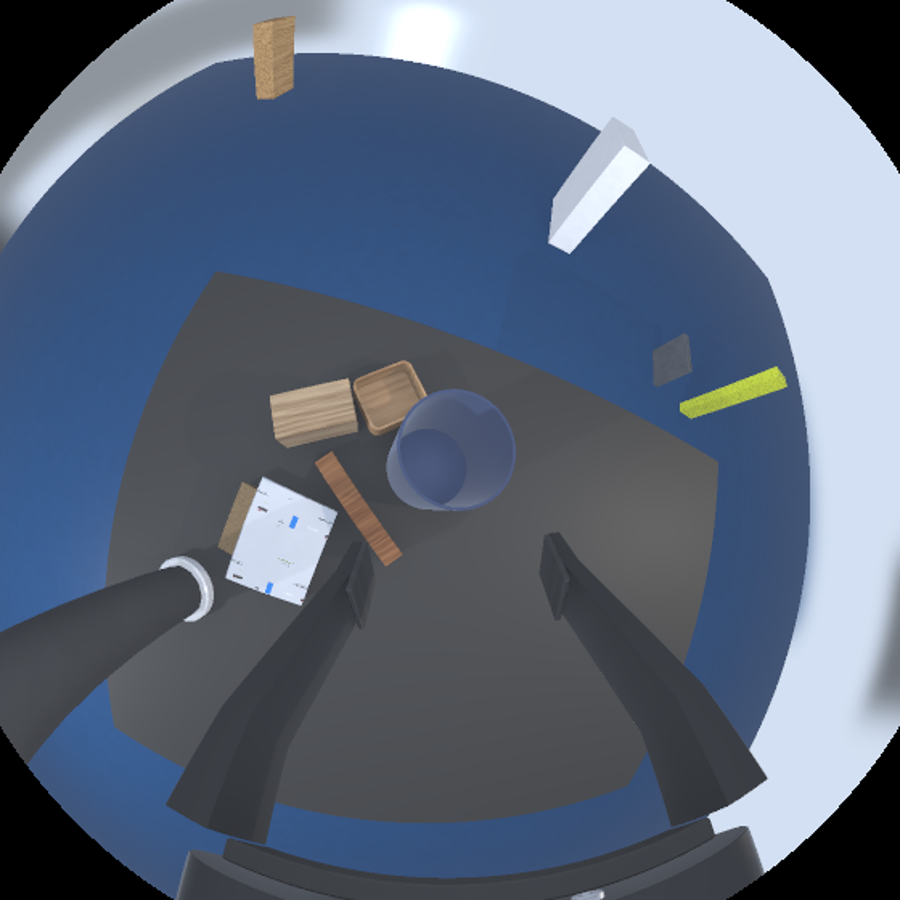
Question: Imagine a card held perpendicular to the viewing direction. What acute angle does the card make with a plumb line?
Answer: About 72°

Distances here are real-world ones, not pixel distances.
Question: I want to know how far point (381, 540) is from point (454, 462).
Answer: About 15 cm

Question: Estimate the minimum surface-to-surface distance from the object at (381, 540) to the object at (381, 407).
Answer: About 6 cm

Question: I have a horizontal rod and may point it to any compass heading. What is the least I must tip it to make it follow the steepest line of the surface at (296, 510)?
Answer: About 20°

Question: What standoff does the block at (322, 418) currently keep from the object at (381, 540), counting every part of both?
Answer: About 3 cm

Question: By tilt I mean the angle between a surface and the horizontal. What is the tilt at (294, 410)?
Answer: About 0°

